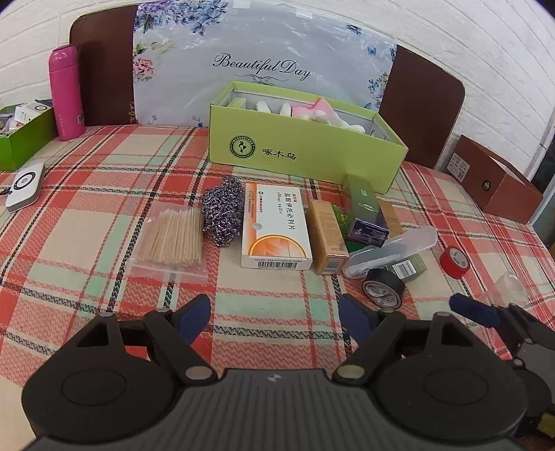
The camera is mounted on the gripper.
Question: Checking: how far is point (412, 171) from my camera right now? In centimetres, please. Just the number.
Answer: 46.6

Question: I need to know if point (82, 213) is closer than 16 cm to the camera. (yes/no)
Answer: no

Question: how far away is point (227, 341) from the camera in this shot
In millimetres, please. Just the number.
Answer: 184

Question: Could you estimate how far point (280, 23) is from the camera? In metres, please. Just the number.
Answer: 0.328

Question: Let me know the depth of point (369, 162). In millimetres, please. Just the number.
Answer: 339

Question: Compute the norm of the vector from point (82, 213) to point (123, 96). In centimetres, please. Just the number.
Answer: 29.4

